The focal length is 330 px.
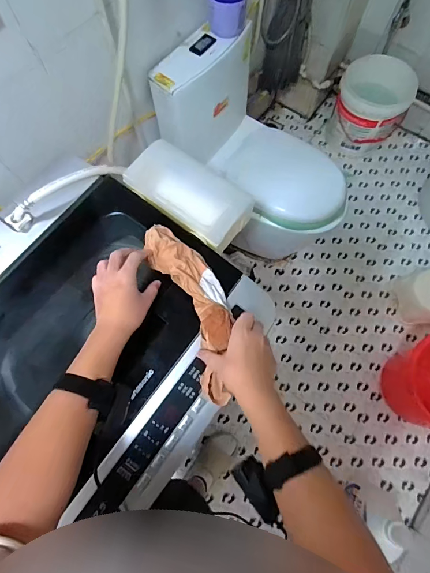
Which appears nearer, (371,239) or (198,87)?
(198,87)

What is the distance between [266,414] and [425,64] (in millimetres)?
1772

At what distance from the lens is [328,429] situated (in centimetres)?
131.0

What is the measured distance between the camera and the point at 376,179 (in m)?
1.678

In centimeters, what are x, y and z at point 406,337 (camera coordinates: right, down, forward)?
(78.4, 20.7, 142.7)

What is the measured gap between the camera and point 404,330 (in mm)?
1435

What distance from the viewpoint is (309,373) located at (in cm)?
138.7

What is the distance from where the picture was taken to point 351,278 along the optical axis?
1529 mm

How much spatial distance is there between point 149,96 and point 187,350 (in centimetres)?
81.5

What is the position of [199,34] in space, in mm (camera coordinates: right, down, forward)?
(-47, -748, 961)

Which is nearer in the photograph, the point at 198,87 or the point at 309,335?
the point at 198,87

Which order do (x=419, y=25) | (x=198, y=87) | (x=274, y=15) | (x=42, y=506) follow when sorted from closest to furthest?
(x=42, y=506) < (x=198, y=87) < (x=274, y=15) < (x=419, y=25)

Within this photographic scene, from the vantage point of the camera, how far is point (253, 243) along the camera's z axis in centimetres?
154.6

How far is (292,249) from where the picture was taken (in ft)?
5.052

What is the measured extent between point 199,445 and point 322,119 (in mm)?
1694

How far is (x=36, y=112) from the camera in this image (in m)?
0.752

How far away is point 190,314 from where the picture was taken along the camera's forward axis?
593 mm

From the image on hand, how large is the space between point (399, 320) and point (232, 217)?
1101mm

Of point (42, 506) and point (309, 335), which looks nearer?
point (42, 506)

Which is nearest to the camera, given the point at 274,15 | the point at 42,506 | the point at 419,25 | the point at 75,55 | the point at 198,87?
the point at 42,506

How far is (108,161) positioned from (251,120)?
25.73 inches

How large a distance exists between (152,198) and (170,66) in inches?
21.14

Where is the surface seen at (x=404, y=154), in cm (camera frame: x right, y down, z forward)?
(95.3, -67.0, 171.7)
